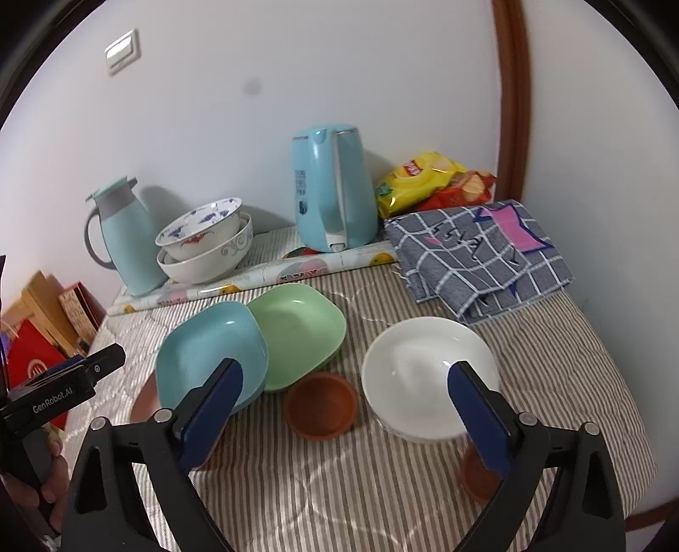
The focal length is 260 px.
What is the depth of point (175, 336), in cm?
27.3
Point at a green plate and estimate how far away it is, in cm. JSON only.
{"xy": [297, 336], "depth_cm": 32.7}
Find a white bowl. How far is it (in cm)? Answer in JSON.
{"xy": [425, 374], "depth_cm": 24.8}
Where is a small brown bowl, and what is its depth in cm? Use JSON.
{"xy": [321, 404], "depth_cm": 24.5}
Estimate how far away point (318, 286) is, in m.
0.391
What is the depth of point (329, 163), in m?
0.301
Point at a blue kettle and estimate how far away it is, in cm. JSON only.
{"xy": [335, 191], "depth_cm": 31.6}
